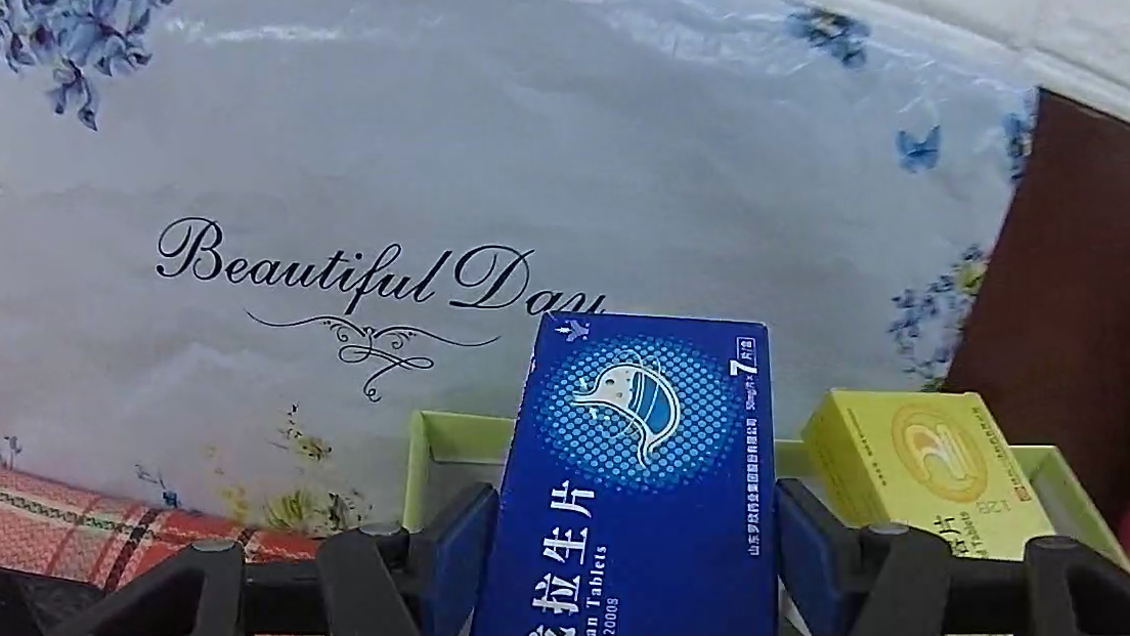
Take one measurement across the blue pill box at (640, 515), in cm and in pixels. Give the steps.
Physical span ≈ 5.1 cm
Opposite edges: (500, 515), (772, 515)
Apparent span = 772 - 500 = 272 px
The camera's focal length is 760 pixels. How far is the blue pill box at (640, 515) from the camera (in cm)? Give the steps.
Depth = focal length × physical span / apparent span = 760 × 5.1 / 272 = 14.2 cm
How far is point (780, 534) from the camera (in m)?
0.14
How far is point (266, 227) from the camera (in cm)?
24.8
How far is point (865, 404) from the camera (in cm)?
20.7
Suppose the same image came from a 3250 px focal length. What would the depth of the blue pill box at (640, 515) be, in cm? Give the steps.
Depth = focal length × physical span / apparent span = 3250 × 5.1 / 272 = 60.9 cm
